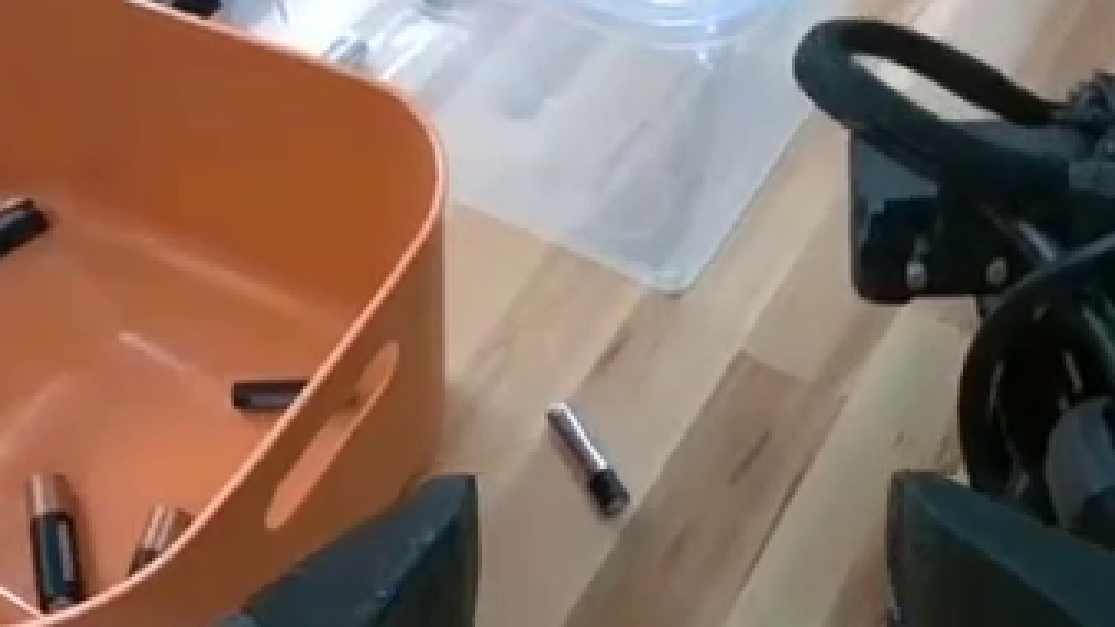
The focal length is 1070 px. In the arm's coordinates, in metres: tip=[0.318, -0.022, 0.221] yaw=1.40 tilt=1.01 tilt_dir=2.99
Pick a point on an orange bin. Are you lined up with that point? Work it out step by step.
Orange bin: at (4, 334)
Where the gripper would land if it went straight down: below the image
Offset right in the image: about -0.256 m
Offset up in the image: about 0.208 m
Image right, in the arm's axes = (cos(yaw), sin(yaw)) = (cos(1.40), sin(1.40)) = (0.170, 0.985)
Image up, in the arm's axes = (-sin(yaw), cos(yaw)) = (-0.985, 0.170)
Move = offset right * image right + offset up * image up = -0.256 * (0.170, 0.985) + 0.208 * (-0.985, 0.170) = (-0.248, -0.217) m
Goal = tip + move = (0.318, -0.022) + (-0.248, -0.217) = (0.070, -0.239) m
Length of the move = sqrt((-0.248)^2 + (-0.217)^2) = 0.330 m
Lined up (within 0.02 m)? 0.330 >= 0.02, so no
